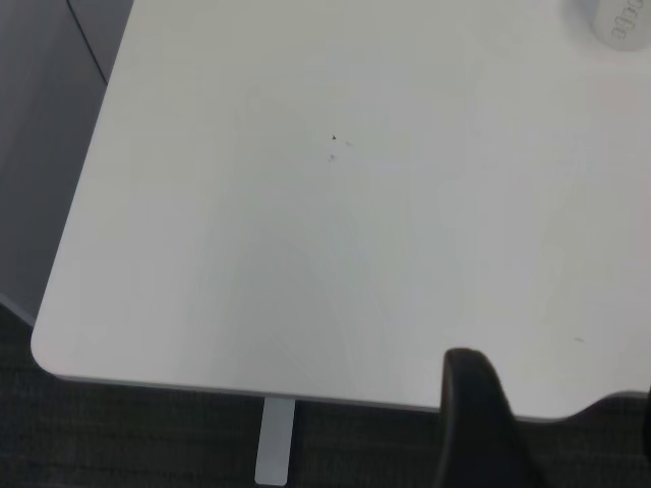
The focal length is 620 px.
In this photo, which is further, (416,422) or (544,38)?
(416,422)

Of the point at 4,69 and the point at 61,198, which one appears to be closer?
the point at 4,69

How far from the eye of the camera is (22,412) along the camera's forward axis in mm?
1325

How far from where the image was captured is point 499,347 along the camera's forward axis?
0.484 m

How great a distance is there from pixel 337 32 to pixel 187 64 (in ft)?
0.490

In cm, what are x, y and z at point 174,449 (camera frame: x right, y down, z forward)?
(-32.3, 40.8, 128.6)

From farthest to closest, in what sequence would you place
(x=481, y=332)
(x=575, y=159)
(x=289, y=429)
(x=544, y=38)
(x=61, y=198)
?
(x=289, y=429), (x=61, y=198), (x=544, y=38), (x=575, y=159), (x=481, y=332)

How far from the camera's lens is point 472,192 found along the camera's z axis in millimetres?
541

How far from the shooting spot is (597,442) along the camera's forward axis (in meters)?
1.266

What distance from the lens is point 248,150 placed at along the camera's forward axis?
0.563m

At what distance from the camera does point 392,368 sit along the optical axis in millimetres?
479

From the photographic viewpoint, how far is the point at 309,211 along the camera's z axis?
53.6 cm

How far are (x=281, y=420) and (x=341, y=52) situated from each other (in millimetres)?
863

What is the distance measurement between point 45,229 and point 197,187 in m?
0.628

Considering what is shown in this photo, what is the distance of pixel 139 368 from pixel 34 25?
676mm

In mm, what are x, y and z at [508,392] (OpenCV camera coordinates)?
(131, 106, 469)

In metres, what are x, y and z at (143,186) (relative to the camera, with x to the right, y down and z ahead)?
(-0.166, -0.057, 0.550)

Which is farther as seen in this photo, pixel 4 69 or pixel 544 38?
pixel 4 69

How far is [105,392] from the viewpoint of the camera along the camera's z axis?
1338mm

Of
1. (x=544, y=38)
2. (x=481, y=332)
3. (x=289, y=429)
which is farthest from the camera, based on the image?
(x=289, y=429)

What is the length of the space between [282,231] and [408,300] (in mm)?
122

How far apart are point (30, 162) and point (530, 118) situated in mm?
770

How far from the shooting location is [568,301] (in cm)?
49.9
